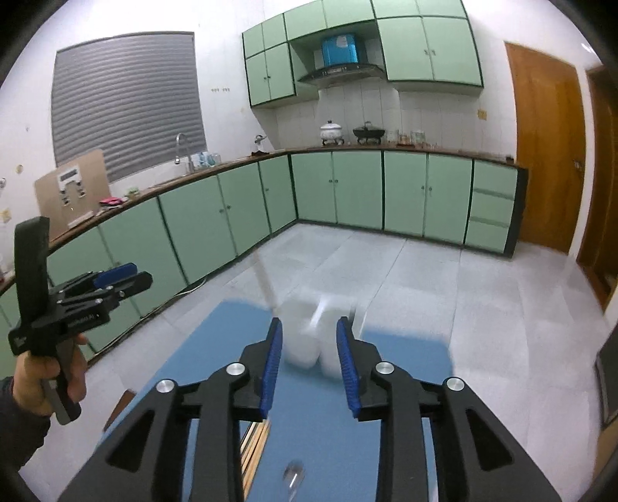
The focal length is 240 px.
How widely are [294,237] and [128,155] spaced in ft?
5.567

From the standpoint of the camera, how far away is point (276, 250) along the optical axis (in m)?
2.043

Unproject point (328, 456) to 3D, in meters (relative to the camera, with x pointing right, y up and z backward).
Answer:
(0.029, -0.292, -0.269)

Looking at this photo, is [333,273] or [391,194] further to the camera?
[391,194]

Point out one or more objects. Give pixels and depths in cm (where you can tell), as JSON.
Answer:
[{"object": "blue counter", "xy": [321, 425], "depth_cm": 31.9}, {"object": "spoon", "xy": [292, 477]}]

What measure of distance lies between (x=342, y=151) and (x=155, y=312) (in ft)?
6.424

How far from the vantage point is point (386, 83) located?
175.9 cm

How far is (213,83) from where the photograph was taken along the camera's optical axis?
1749 millimetres

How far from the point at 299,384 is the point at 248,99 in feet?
9.232

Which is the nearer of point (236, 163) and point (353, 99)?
point (236, 163)

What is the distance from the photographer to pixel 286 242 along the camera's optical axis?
2.164 m

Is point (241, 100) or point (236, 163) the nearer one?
point (236, 163)

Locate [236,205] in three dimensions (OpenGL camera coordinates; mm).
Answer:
(-576, 454, -1790)

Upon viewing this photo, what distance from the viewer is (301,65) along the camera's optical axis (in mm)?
1820

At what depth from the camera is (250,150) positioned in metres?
2.421

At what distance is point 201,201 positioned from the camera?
4.955 ft

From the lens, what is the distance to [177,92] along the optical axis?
4.872 feet

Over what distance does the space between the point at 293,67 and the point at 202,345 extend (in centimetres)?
247.4
